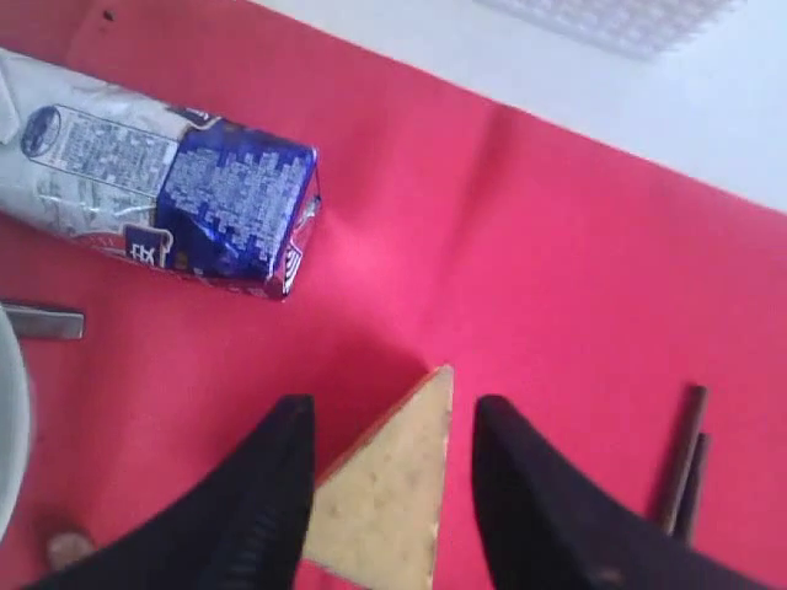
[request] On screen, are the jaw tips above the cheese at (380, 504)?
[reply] Yes.
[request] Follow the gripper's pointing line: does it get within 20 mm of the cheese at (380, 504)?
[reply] no
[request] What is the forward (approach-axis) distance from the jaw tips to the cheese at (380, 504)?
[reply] It's 3.9 cm.
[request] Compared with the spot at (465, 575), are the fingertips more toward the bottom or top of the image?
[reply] The fingertips are nearer the top of the image than the spot at (465, 575).
